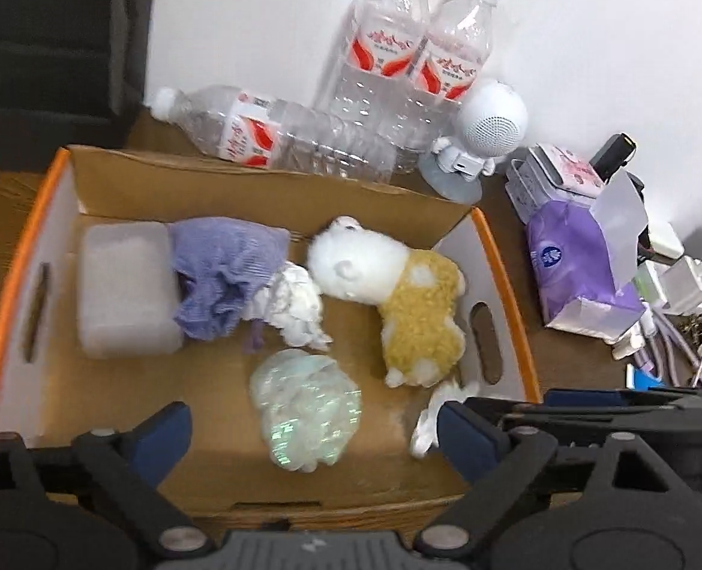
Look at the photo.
<question>Between the purple cloth pouch at 222,280 and the crumpled white tissue at 297,304, which is further from where the shot was taken?</question>
<answer>The crumpled white tissue, by depth.</answer>
<question>Could you estimate how far the white-and-tan plush toy at 414,310 is from the camera? (in centimetres)</question>
<answer>Somewhere near 30.6 cm.</answer>
<question>What's the camera depth reading for the shiny iridescent wrap at 306,406? (in centimetres)</question>
<answer>It's 23.6 cm away.</answer>
<question>What's the length of the vector from the frosted plastic block at 120,298 to the shiny iridescent wrap at 306,406? (in centimetres)</question>
<answer>Roughly 12.7 cm in a straight line.</answer>
<question>What's the z-distance of the surface at 675,397 from the camera? (in centimetres)</question>
<answer>About 17.4 cm.</answer>
<question>hey which is further back, the surface at 123,386 or the surface at 242,9</question>
<answer>The more distant is the surface at 242,9.</answer>
<question>Figure out whether the frosted plastic block at 120,298 or the surface at 612,305 is nearer the camera.</question>
<answer>The frosted plastic block at 120,298 is closer.</answer>
